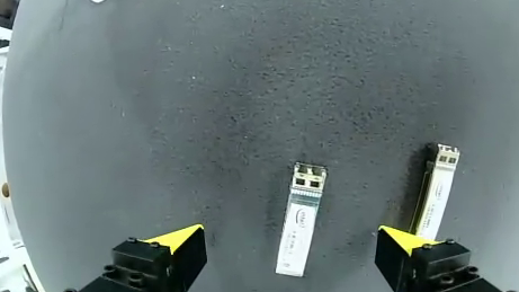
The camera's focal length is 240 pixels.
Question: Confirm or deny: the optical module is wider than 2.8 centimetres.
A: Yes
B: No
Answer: B

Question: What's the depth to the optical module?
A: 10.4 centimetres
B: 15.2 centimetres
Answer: A

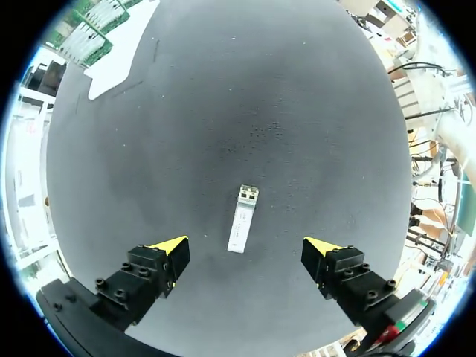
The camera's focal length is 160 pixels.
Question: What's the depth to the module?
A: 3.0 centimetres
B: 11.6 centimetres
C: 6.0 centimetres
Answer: B

